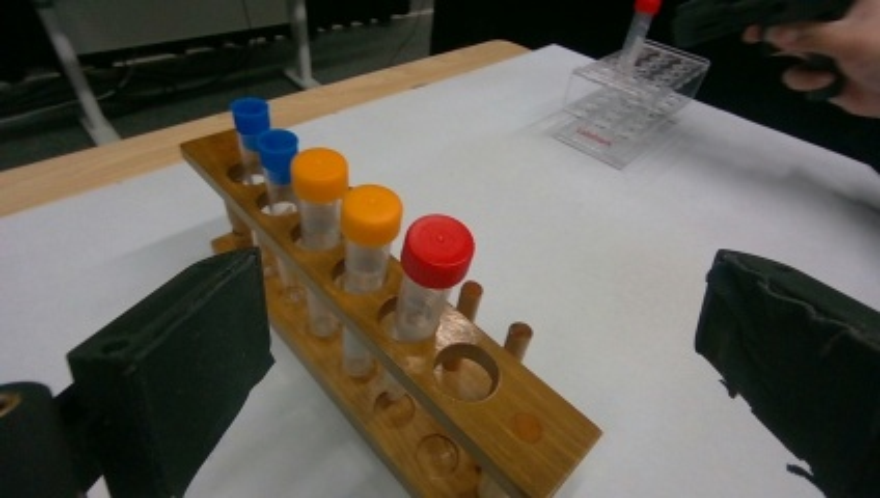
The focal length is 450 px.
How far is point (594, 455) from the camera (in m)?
0.23
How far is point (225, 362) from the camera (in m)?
0.07
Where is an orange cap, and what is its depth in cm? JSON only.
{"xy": [370, 214], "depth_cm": 15.0}
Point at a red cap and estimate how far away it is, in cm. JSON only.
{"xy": [438, 243], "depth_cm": 13.1}
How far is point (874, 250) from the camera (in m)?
0.38
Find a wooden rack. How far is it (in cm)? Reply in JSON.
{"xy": [484, 430], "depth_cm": 14.0}
